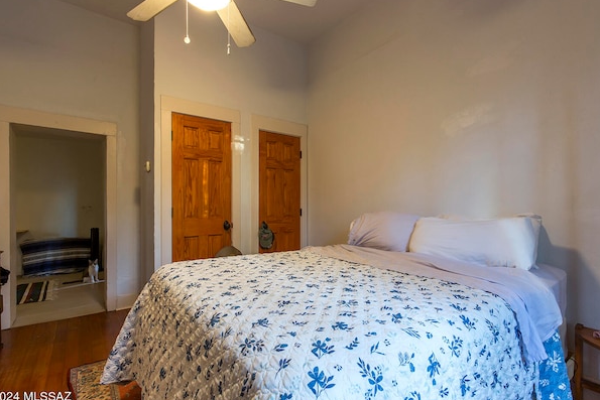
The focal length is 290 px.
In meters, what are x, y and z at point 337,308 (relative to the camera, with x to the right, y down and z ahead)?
(0.14, 0.40, 1.07)

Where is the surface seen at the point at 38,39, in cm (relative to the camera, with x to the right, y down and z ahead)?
(-256, -157, 293)

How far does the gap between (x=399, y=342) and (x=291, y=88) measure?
3.49 metres

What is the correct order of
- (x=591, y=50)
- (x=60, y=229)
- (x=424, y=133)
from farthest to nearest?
(x=60, y=229)
(x=424, y=133)
(x=591, y=50)

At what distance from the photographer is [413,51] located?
8.68ft

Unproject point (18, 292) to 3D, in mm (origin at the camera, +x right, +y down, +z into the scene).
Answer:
(-3561, 1175, 3769)

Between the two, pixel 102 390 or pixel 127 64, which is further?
pixel 127 64

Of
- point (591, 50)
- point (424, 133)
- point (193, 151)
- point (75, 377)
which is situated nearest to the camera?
point (591, 50)

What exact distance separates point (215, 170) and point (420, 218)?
6.85ft

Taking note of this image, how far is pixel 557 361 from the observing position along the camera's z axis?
1.39 meters

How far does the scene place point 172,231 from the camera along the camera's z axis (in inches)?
114

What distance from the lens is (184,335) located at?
1.15m

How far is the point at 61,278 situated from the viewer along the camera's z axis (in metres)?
4.54

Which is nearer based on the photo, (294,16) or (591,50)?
(591,50)

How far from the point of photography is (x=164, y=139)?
2.86 m

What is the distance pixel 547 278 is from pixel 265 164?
2754 millimetres

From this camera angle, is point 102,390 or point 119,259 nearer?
point 102,390

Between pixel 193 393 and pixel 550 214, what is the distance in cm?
220

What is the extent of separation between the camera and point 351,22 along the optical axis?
324 centimetres

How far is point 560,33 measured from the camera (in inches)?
71.1

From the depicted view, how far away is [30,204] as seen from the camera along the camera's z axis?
487cm

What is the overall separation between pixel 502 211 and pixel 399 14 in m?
2.01

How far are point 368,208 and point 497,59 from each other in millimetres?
1609
